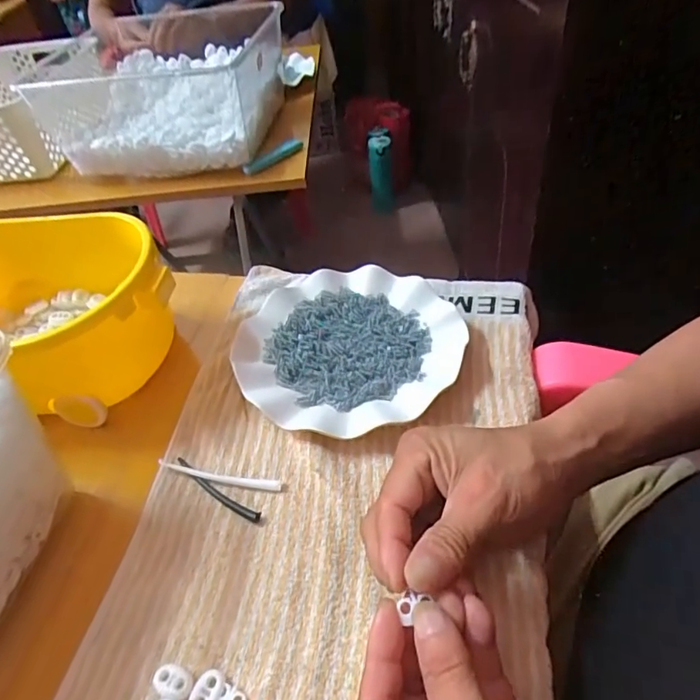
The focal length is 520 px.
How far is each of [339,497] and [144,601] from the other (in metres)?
0.135

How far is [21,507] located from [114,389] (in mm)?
112

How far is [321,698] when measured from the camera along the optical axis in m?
0.274

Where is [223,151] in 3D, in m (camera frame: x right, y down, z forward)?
(-0.166, -0.261, 0.680)

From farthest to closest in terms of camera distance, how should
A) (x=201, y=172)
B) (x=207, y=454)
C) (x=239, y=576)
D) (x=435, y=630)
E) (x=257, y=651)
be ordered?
(x=201, y=172), (x=207, y=454), (x=239, y=576), (x=257, y=651), (x=435, y=630)

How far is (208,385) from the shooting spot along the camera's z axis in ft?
1.423

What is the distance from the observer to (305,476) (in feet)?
1.201

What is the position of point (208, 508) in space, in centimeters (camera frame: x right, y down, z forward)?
(-9.7, 10.9, 35.6)

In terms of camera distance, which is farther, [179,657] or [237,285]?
[237,285]

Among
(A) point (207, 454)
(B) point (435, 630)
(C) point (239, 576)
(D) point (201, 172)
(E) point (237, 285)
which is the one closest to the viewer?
(B) point (435, 630)

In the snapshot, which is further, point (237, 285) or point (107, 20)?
point (107, 20)

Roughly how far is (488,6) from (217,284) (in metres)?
0.746

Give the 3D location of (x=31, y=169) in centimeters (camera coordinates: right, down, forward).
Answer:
(-46.6, -26.3, 75.7)

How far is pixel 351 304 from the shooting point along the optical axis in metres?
0.467

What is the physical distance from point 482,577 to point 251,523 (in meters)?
0.150

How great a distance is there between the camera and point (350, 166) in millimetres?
1636

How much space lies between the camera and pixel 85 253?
486mm

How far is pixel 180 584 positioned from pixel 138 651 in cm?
4.0

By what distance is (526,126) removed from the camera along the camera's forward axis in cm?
115.5

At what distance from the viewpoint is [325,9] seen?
1.581 meters

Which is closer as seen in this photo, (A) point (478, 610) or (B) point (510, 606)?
(A) point (478, 610)

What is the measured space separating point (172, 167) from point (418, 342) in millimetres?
477

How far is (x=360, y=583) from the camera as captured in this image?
312mm
